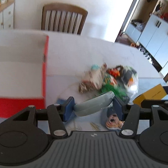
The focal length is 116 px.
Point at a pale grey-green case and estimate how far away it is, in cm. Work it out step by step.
Pixel: (95, 104)
Endpoints: (74, 113), (114, 97)
Size in pixels = sqrt((114 - 74)**2 + (113 - 97)**2) = 43 px
Physical size ~ 5.0 cm
Depth = focal length * physical size / size in pixels = 116 * 5.0 / 43 = 13.5 cm
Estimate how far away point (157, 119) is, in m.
0.069
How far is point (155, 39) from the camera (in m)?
2.166
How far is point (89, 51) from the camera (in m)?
0.523
